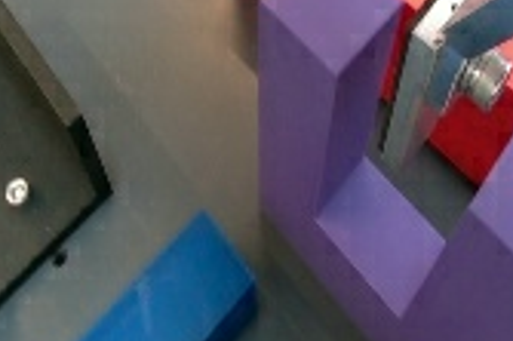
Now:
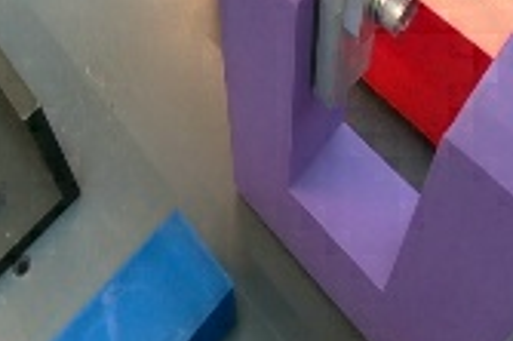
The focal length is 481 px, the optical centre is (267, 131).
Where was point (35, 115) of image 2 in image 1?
[76, 122]
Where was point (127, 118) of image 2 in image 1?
[154, 122]
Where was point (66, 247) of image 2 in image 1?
[99, 241]
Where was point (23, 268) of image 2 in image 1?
[60, 260]
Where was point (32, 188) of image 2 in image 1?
[68, 187]
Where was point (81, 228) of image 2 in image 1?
[113, 224]
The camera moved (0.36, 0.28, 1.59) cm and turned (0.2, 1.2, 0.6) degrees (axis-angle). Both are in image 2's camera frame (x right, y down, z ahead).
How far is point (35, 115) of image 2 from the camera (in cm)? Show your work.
In image 1: (76, 122)
Lens distortion: small
With the camera's turn undone = (76, 122) rotated by (-0.2, -1.2, -0.6) degrees = (64, 126)
Shift in x = 64 - 35 = 29 px
Pixels from centre = 64 - 267 = -203 px
Depth = (focal length * move right - pixels from centre * move ahead) / shift = (481 * 0.36 - (-203) * 1.59) / 29 = (173.16 - (-322.77)) / 29 = 495.93 / 29 = 17.1 cm
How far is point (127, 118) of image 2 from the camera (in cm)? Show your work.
In image 1: (154, 122)
Lens distortion: small
With the camera's turn undone = (154, 122) rotated by (-0.2, -1.2, -0.6) degrees = (143, 125)
Shift in x = 143 - 127 = 16 px
Pixels from centre = 143 - 267 = -124 px
Depth = (focal length * move right - pixels from centre * move ahead) / shift = (481 * 0.36 - (-124) * 1.59) / 16 = (173.16 - (-197.16)) / 16 = 370.32 / 16 = 23.1 cm
